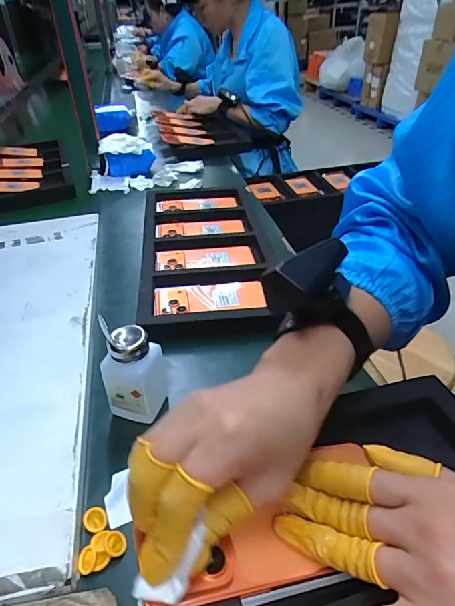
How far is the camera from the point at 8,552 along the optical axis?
1.087 feet

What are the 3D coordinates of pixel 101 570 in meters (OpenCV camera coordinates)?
(-0.105, 0.224, 0.334)

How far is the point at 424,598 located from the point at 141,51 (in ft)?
8.619

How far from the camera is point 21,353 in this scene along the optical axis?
0.555 m

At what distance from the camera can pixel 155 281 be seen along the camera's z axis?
68.9 cm

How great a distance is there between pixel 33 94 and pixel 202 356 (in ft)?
6.270

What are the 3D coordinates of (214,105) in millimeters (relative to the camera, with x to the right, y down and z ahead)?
(-44, -662, 1404)

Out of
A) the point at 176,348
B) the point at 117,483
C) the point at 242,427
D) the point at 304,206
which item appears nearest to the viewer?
the point at 242,427

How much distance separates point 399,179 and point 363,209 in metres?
0.042

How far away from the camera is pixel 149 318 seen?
0.585 m

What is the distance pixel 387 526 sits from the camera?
0.693 ft

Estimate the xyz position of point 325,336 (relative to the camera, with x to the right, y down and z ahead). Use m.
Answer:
(0.067, 0.023, 0.285)

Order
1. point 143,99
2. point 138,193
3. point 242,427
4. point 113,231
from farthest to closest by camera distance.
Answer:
point 143,99, point 138,193, point 113,231, point 242,427

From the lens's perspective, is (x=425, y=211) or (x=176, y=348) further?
(x=176, y=348)

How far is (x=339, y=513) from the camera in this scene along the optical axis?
230mm

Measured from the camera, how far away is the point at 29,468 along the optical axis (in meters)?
0.404

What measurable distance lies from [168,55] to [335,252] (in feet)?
6.595

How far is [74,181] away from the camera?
106.8 cm

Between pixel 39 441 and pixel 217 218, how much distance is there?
1.927 feet

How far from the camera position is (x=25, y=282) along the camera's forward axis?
67.7cm

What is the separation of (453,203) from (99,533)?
0.386 meters

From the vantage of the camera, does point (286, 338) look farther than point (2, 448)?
No

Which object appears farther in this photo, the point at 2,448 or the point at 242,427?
the point at 2,448
